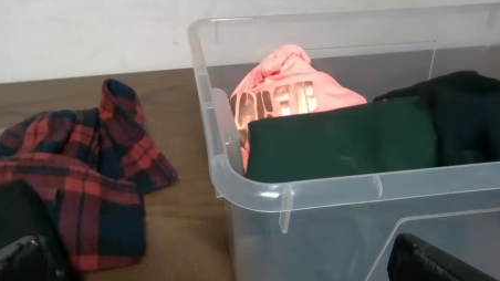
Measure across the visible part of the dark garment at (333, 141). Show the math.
True span ~ 13.9 cm
Edge pixels: (251, 151), (433, 130)
Span in the image = sqrt((433 - 251)**2 + (151 - 130)**2) = 183 px
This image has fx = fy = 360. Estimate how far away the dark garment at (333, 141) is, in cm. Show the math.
Depth = focal length * true span / span in the image = 360 * 13.9 / 183 = 27.3 cm
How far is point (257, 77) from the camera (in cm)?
38.8
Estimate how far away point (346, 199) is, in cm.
16.8
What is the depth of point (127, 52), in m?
0.603
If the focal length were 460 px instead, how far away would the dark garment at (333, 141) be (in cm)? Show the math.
Depth = focal length * true span / span in the image = 460 * 13.9 / 183 = 34.9 cm
